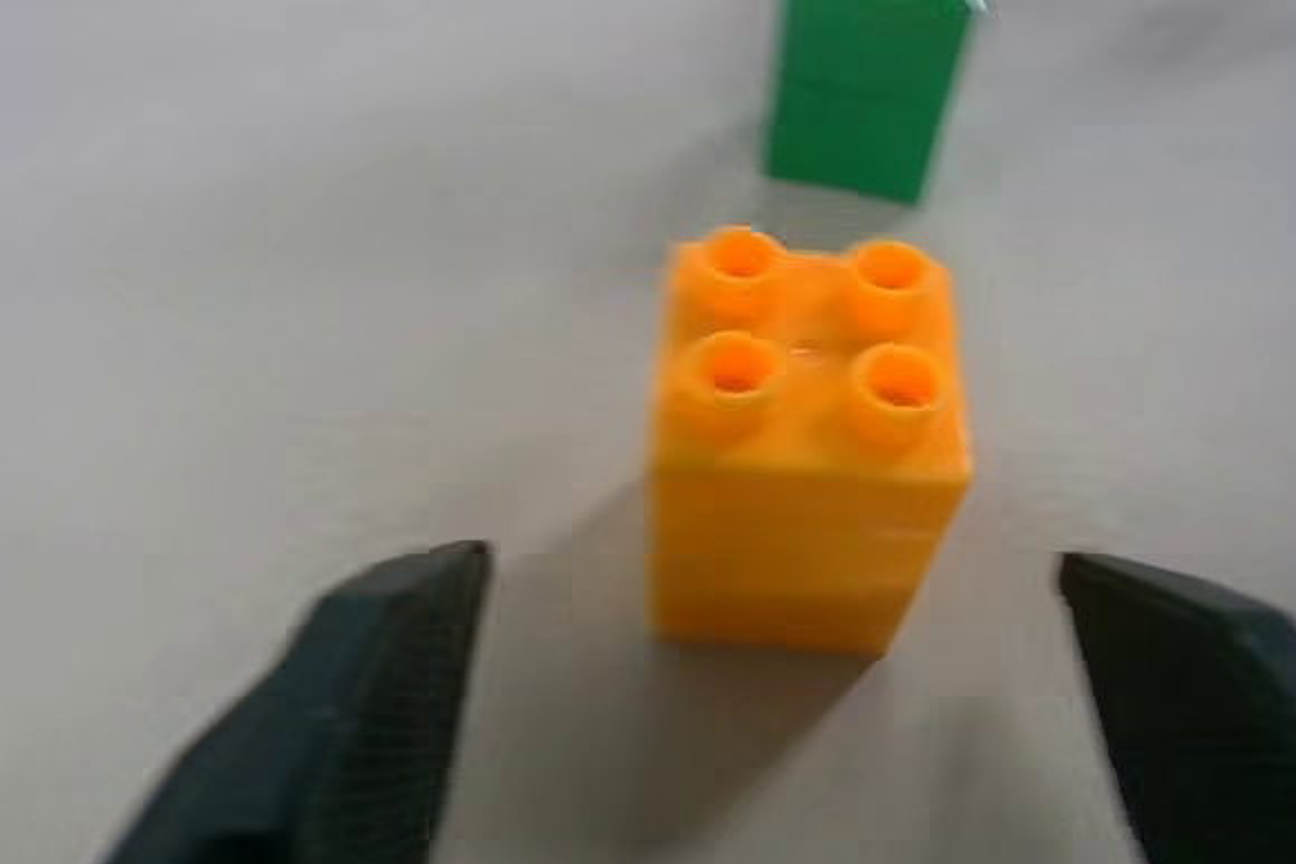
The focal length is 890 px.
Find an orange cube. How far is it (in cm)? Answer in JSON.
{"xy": [810, 440], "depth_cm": 8.7}
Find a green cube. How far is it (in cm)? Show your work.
Position in the image: (870, 83)
Edge pixels: (776, 74), (949, 95)
Size in the image = √((949 - 776)² + (95 - 74)²) = 174 px
Actual size ≈ 3.0 cm
Distance from the camera = focal length × actual size / size in the image = 890 × 3.0 / 174 = 15.3 cm
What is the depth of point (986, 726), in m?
0.106
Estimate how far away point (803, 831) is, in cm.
9.9
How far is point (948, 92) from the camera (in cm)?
14.9
